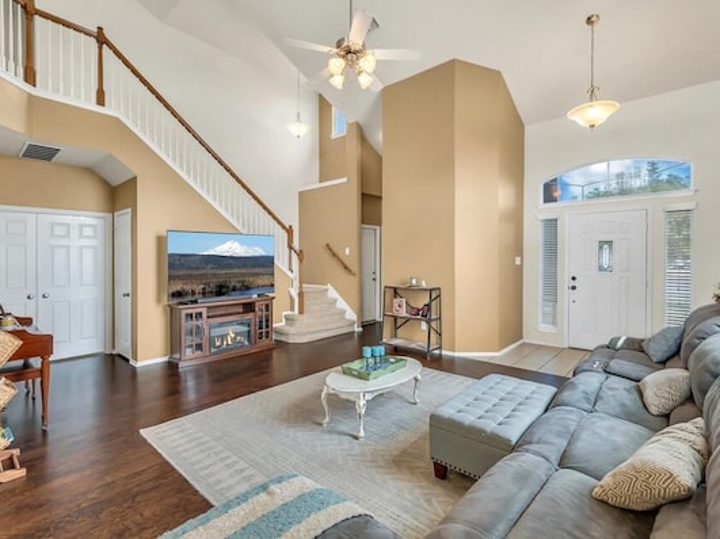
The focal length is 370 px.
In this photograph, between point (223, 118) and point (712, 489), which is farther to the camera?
point (223, 118)

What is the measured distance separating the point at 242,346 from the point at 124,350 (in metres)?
1.54

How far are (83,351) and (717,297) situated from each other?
778 cm

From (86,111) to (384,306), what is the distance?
4.45 m

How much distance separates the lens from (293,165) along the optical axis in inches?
315

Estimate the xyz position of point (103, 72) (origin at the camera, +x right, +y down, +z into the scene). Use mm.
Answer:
(-3332, -2564, 4790)

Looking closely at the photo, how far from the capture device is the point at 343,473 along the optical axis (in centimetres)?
238

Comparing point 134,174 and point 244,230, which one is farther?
point 244,230

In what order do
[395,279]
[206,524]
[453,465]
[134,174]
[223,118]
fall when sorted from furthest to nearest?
[223,118], [395,279], [134,174], [453,465], [206,524]

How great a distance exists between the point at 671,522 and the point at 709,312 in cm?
278

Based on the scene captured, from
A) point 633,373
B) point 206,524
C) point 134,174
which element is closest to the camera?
point 206,524

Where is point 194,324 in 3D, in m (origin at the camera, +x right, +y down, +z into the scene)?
(-2.16, 0.71, 4.83)

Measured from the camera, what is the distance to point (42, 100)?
12.6 ft

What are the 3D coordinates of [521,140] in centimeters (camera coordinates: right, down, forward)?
(249, -201, 580)

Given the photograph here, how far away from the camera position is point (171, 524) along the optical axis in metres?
1.92

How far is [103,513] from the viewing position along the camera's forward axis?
200 cm

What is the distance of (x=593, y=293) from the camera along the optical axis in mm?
5398

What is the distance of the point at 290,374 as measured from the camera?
14.5 ft

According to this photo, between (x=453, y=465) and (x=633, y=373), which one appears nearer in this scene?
(x=453, y=465)

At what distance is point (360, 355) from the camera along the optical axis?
5380 mm

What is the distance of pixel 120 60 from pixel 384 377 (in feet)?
16.9

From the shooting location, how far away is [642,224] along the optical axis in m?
5.01

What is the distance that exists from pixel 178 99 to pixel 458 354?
6.21 m
